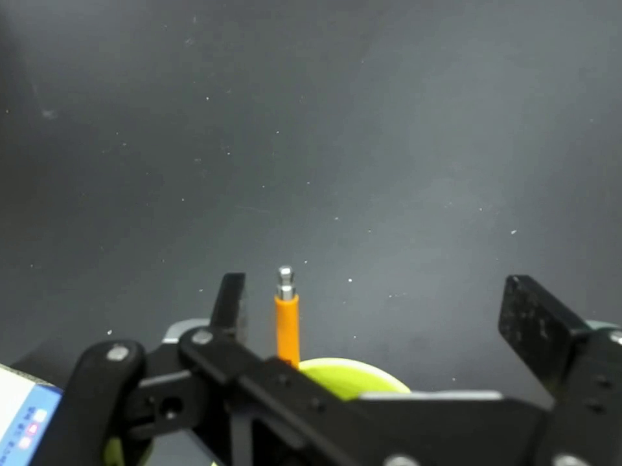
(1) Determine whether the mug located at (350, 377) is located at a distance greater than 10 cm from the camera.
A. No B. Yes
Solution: B
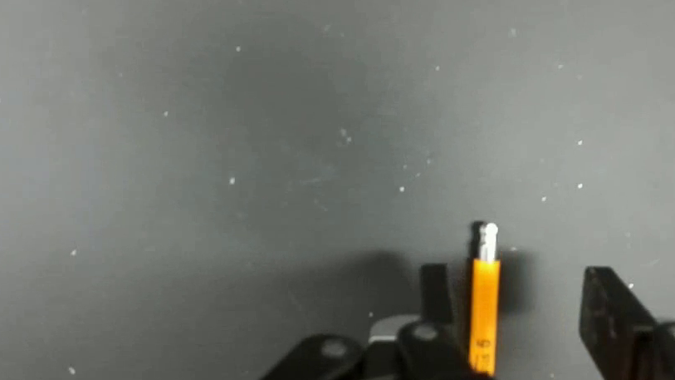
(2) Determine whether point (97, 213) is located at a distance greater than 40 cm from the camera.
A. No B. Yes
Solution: A
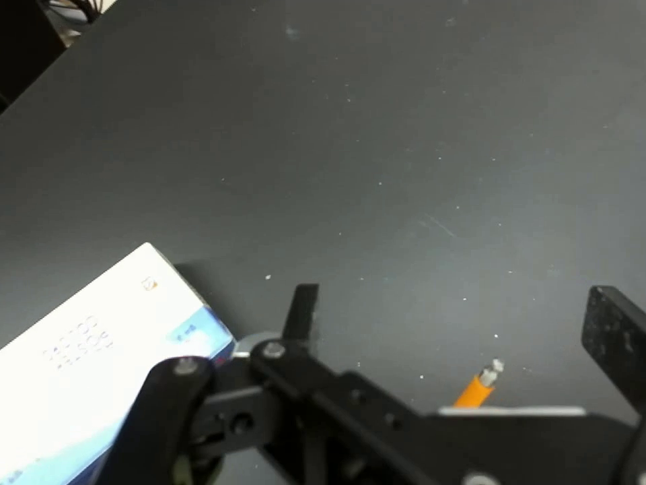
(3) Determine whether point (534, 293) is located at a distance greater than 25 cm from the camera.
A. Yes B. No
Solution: A
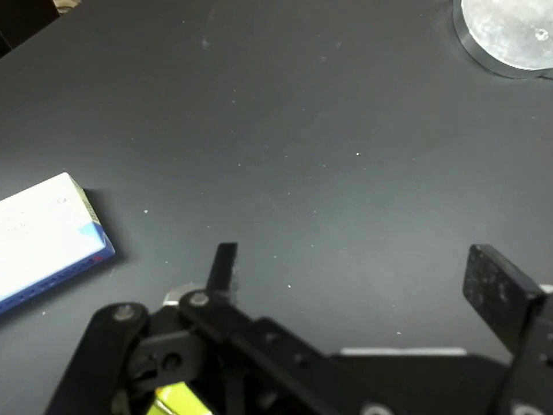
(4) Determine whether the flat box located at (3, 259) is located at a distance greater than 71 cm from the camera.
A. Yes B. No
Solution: B
